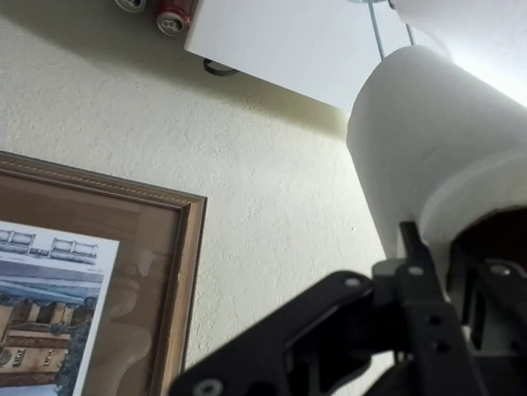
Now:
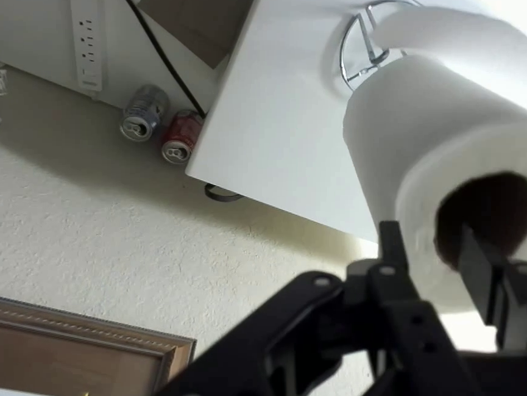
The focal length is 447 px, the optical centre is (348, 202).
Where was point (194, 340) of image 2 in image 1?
[205, 197]
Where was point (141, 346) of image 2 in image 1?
[162, 201]
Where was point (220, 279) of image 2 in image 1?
[222, 147]
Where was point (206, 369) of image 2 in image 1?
on the gripper
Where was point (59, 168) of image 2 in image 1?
[63, 40]
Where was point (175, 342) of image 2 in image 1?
[190, 198]
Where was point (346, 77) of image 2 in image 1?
out of view
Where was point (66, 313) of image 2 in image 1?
[96, 173]
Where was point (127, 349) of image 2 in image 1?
[151, 204]
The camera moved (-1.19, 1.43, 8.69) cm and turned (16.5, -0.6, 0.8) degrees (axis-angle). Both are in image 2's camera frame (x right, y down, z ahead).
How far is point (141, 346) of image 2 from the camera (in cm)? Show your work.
Match in image 1: (162, 201)
Lens distortion: small
Without the rotation = (162, 201) rotated by (-16.5, 0.6, -0.8) degrees = (161, 336)
Shift in x = 161 - 141 = 20 px
Pixels from centre = 161 - 348 = -187 px
Depth = (focal length * move right - pixels from centre * move ahead) / shift = (447 * (-1.19) - (-187) * 8.69) / 20 = (-531.93 - (-1625.03)) / 20 = 1093.1 / 20 = 54.7 cm
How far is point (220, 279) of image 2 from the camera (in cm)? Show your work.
Match in image 1: (222, 147)
Lens distortion: small
Without the rotation = (222, 147) rotated by (-16.5, 0.6, -0.8) degrees = (226, 278)
Shift in x = 226 - 220 = 6 px, too small to triangulate
Depth ≈ 69.0 cm
